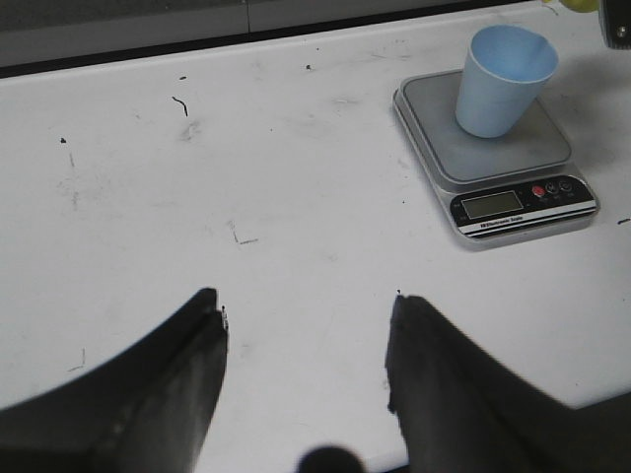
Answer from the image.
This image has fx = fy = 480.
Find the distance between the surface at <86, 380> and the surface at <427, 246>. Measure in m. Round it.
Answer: roughly 0.40 m
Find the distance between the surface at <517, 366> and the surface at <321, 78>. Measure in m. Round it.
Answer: roughly 0.37 m
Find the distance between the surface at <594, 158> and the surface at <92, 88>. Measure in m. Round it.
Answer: roughly 0.55 m
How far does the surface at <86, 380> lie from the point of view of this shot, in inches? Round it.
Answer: roughly 3 in
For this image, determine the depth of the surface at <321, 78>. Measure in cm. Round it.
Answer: roughly 57 cm
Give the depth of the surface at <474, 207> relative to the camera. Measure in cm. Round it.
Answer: roughly 45 cm
